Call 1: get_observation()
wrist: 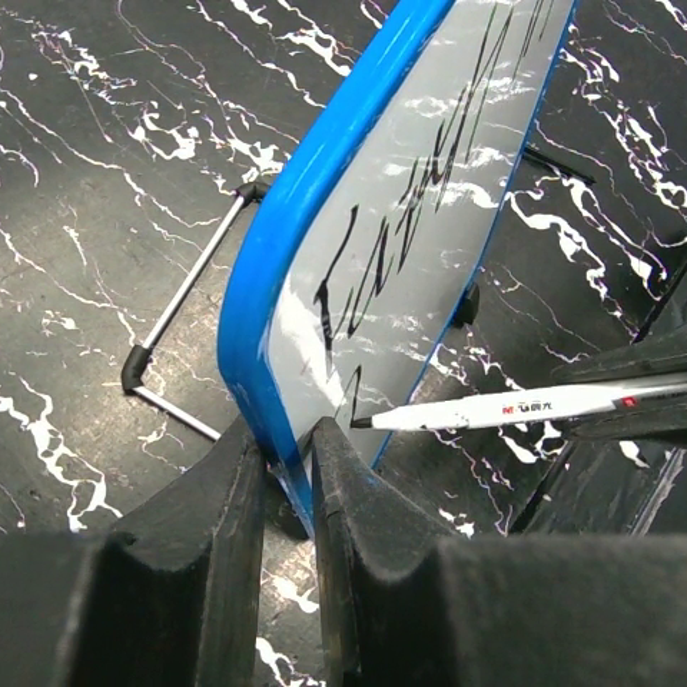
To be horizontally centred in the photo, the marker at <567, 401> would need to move left.
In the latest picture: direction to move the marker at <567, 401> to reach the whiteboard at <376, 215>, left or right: left
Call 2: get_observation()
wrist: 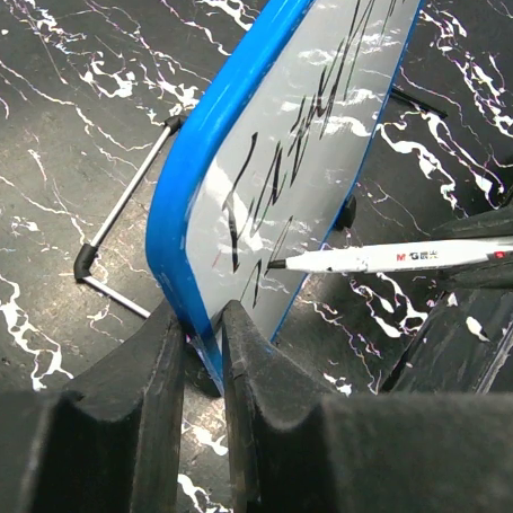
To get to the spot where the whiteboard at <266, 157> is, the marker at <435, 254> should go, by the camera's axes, 7.0 centimeters to the left, 2.2 centimeters up and 7.1 centimeters back.
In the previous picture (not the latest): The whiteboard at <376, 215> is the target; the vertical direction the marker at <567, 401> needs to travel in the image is up.
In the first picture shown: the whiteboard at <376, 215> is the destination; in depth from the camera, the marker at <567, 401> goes closer
